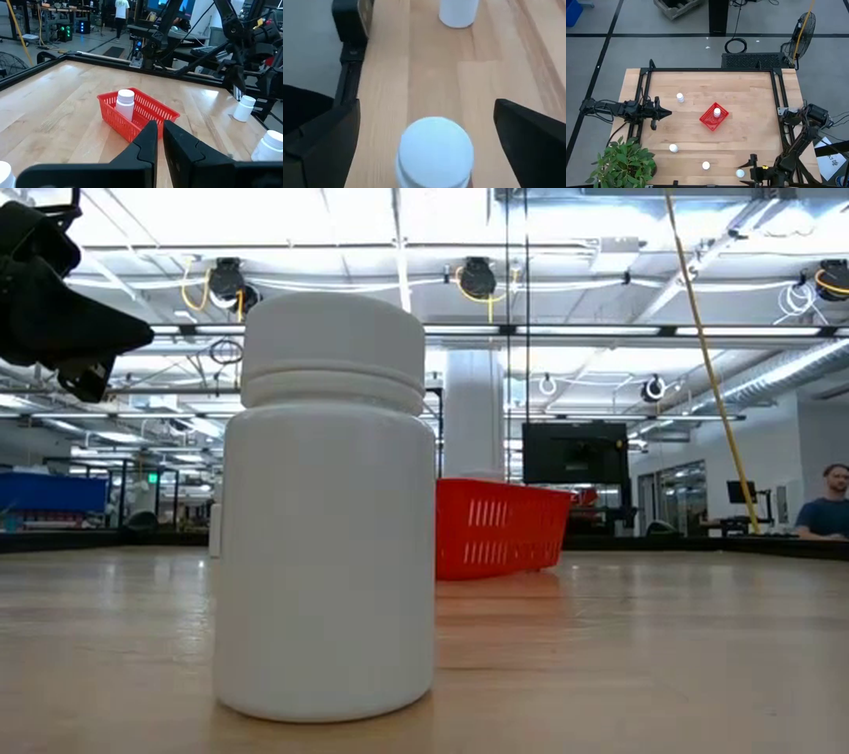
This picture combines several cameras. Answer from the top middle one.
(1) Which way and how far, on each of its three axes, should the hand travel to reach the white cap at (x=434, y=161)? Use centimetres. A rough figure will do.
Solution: 1 centimetre right, 3 centimetres down and 0 centimetres back
